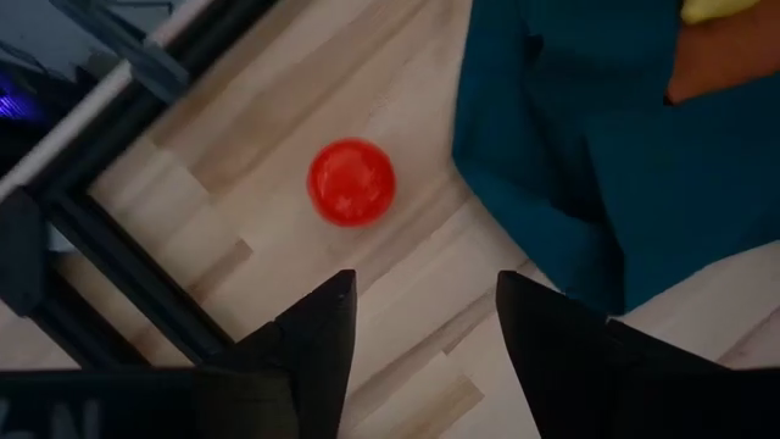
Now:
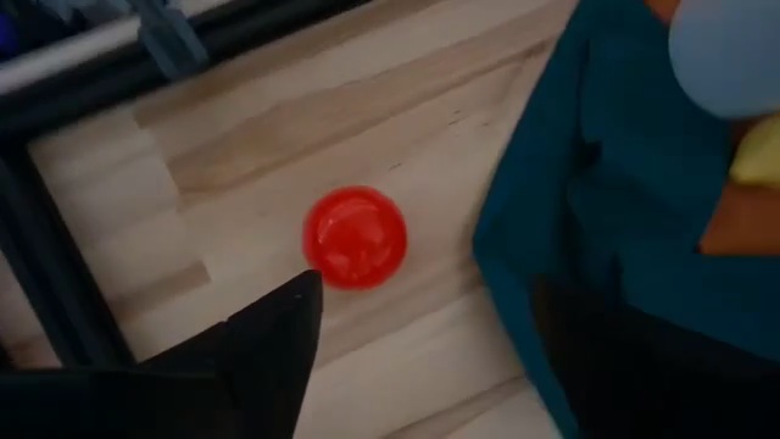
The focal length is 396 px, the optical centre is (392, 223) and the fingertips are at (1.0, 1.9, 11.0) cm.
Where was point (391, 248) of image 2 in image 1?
[381, 182]
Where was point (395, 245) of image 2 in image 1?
[384, 179]
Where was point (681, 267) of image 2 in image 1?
[652, 123]
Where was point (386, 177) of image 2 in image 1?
[366, 124]
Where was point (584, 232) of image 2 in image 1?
[548, 119]
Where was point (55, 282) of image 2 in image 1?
[143, 283]
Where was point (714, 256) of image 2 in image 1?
[685, 102]
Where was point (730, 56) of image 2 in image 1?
out of view
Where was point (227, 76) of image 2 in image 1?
[209, 85]
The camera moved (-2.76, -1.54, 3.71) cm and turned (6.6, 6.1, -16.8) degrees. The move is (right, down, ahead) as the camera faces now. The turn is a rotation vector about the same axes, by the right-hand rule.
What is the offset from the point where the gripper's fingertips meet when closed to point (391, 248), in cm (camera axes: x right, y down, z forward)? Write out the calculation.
Match in image 1: (381, 182)
Lens distortion: small
Corrected for the turn = (381, 182) rotated by (-6.6, -6.1, 16.8) degrees = (345, 219)
Parallax in x = 345 − 391 = -46 px
Pixels from centre = 345 − 392 = -47 px
Depth = (focal length × move right − pixels from centre × move ahead) ÷ parallax = (396 × (-2.76) − (-47) × 3.71) ÷ (-46) = (-1092.96 − (-174.37)) ÷ (-46) = -918.59 ÷ (-46) = 20.0 cm
Right of the camera = (x − centre x) × depth ÷ focal length = (391 − 392) × 20.0 ÷ 396 = -0.1 cm
Down from the camera = (y − centre y) × depth ÷ focal length = (248 − 223) × 20.0 ÷ 396 = 1.3 cm
From the fingertips = (right, down, depth) − fingertips = (-0.1, 1.3, 20.0) − (1.0, 1.9, 11.0) = (-1.1, -0.6, 9.0) cm
Would closing now pinch that exact spot? no
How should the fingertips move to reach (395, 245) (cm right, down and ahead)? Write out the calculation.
Match in image 1: (384, 179)
Lens distortion: small
Corrected for the turn = (384, 179) rotated by (-6.6, -6.1, 16.8) degrees = (349, 217)
Parallax in x = 349 − 395 = -46 px
Pixels from centre = 349 − 392 = -43 px
Depth = (focal length × move right − pixels from centre × move ahead) ÷ parallax = (396 × (-2.76) − (-43) × 3.71) ÷ (-46) = (-1092.96 − (-159.53)) ÷ (-46) = -933.43 ÷ (-46) = 20.3 cm
Right of the camera = (x − centre x) × depth ÷ focal length = (395 − 392) × 20.3 ÷ 396 = 0.2 cm
Down from the camera = (y − centre y) × depth ÷ focal length = (245 − 223) × 20.3 ÷ 396 = 1.1 cm
From the fingertips = (right, down, depth) − fingertips = (0.2, 1.1, 20.3) − (1.0, 1.9, 11.0) = (-0.8, -0.8, 9.3) cm
Would closing now pinch that exact spot? no
